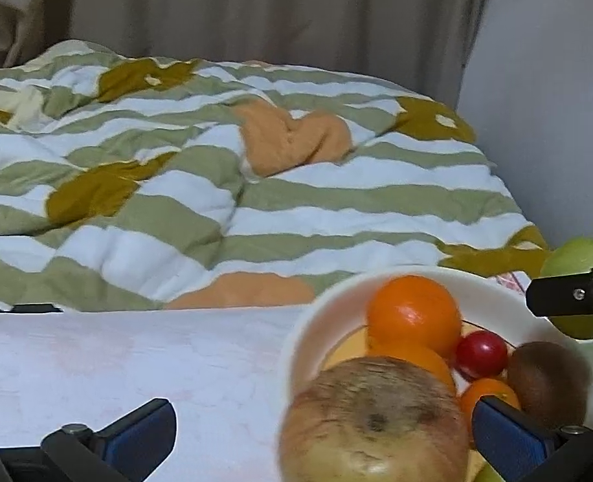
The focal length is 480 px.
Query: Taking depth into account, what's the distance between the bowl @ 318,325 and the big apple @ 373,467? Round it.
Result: 13 centimetres
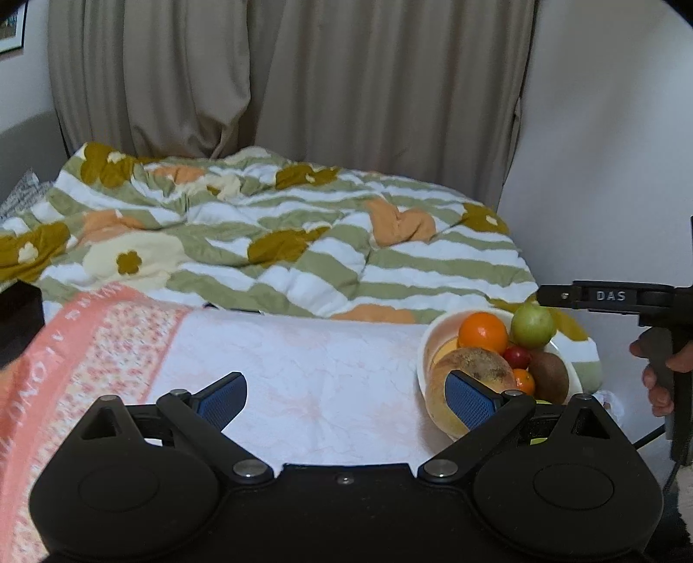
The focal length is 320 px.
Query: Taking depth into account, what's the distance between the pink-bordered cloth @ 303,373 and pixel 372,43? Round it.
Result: 124 centimetres
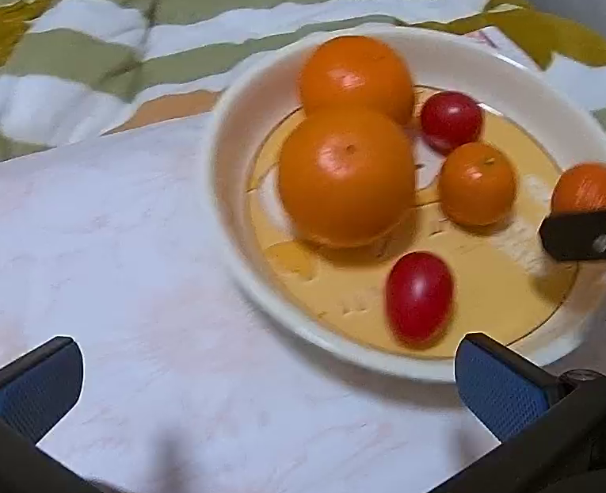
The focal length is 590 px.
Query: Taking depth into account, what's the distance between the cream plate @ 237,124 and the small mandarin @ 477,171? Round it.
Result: 11 centimetres
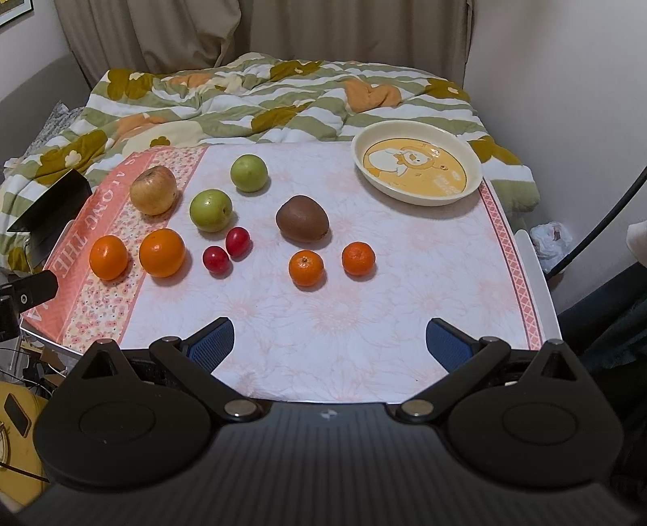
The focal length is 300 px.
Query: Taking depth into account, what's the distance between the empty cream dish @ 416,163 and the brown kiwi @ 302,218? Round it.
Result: 22 centimetres
